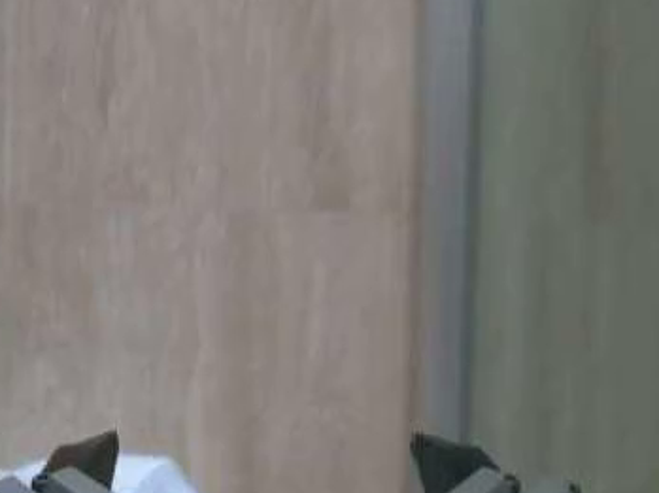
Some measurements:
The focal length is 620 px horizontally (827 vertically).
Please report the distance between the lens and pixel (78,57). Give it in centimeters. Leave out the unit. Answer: 41.6
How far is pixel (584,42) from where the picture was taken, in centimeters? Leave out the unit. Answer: 55.6
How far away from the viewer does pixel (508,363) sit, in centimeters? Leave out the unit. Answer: 53.1
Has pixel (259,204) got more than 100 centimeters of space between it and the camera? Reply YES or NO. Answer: NO
